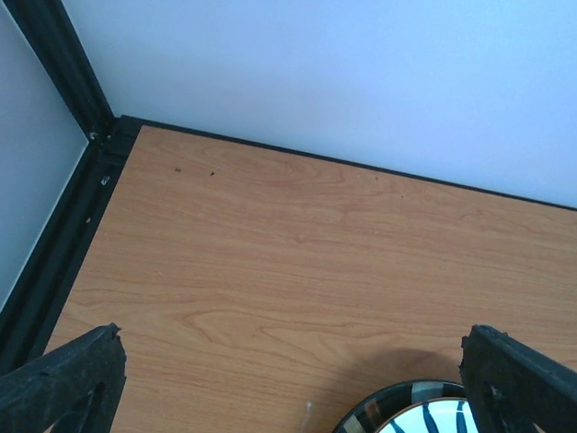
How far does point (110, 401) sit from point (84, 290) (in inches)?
10.77

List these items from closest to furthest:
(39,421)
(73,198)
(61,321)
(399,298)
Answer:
(39,421) → (61,321) → (399,298) → (73,198)

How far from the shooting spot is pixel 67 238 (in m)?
0.360

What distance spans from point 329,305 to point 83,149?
13.25 inches

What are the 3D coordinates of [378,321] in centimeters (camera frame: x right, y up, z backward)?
(8.6, -10.0, -34.2)

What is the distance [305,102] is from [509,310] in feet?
0.965

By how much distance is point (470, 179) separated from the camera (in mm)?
426

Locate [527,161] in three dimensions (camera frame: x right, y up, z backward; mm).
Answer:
(257, 59, -383)

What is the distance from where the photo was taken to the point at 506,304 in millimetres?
365

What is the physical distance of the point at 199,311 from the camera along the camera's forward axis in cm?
32.6

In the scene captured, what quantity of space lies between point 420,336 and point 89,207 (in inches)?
14.18

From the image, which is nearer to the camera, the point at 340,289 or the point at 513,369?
the point at 513,369

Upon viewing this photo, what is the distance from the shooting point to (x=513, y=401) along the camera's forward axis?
7.3 centimetres

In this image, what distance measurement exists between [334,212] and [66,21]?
304mm

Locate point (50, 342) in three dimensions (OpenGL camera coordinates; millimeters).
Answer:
(-201, -106, -300)

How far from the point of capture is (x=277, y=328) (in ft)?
1.075

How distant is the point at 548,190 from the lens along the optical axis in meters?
0.420

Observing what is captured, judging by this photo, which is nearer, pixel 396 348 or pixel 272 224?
pixel 396 348

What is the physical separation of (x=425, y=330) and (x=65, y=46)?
42.7cm

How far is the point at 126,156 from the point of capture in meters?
0.402

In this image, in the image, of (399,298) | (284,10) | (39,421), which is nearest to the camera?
(39,421)

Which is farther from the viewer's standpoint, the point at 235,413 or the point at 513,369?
the point at 235,413

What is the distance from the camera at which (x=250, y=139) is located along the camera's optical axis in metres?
0.432
